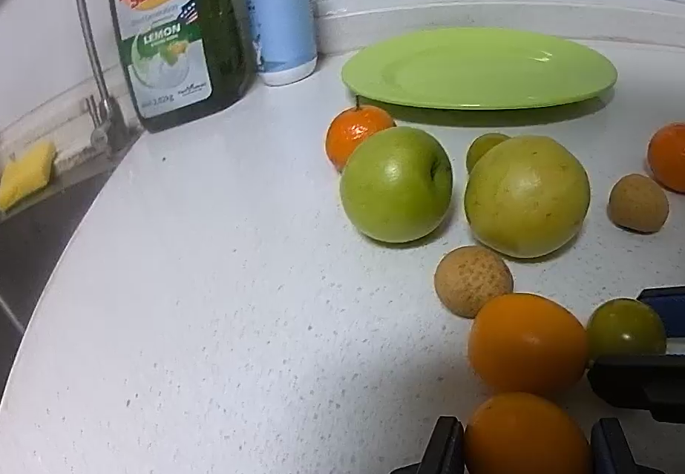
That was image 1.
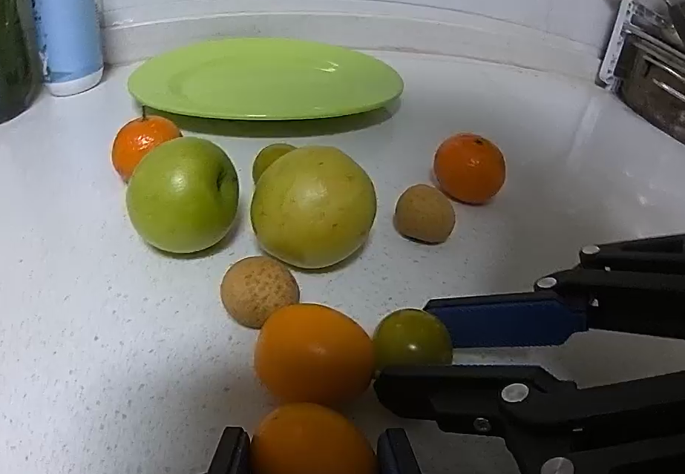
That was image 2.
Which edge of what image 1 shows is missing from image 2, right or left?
left
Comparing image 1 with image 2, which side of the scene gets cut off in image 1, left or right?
right
